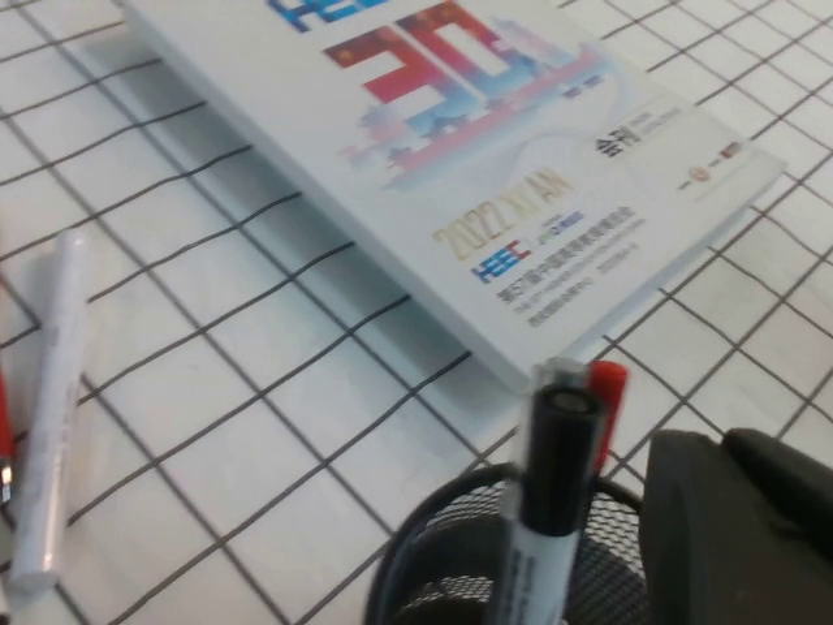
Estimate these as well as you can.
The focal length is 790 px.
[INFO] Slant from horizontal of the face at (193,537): 0 deg
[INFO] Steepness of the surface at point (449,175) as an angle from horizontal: 1 deg
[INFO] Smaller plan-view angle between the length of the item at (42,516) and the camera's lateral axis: 81 deg
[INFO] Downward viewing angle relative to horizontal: 51 deg
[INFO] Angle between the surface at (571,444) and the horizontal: 70 deg
